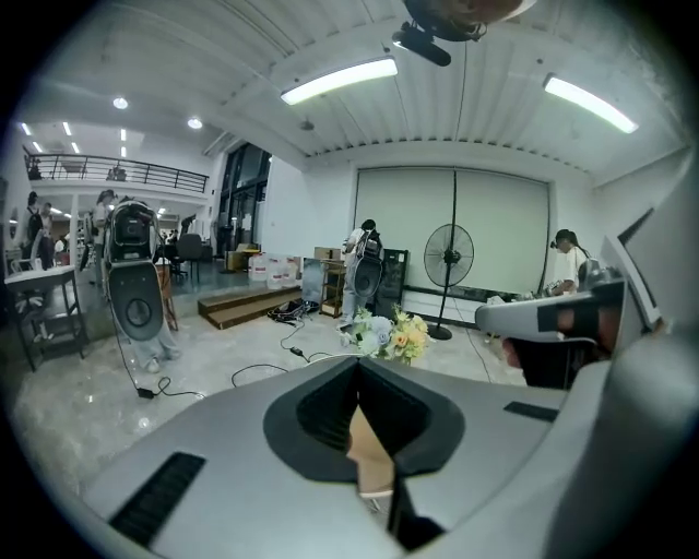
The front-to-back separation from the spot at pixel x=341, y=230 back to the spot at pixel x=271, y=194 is 0.57 m.
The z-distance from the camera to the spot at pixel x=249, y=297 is 2.11 m.
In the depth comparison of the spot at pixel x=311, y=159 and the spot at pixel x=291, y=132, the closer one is the spot at pixel x=291, y=132.
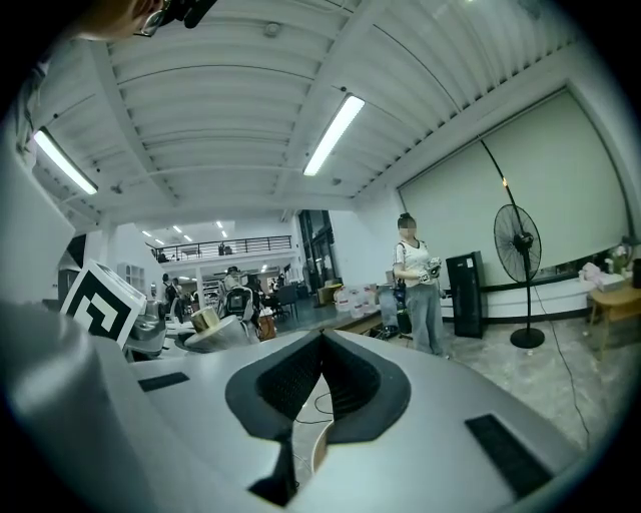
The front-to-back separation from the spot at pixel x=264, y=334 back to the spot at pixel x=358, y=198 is 1.42 m.
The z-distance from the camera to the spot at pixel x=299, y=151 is 1.79 m.
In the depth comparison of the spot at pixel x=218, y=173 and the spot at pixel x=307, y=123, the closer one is the spot at pixel x=307, y=123.
